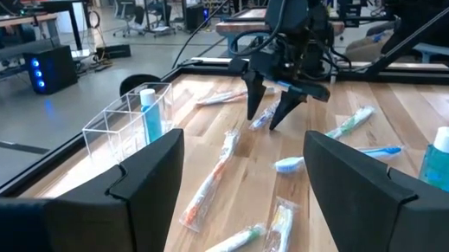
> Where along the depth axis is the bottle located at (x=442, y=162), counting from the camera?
About 27.5 cm.
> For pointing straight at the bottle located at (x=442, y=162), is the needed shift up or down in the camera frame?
Down.
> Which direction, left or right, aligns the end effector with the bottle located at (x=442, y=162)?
Right.
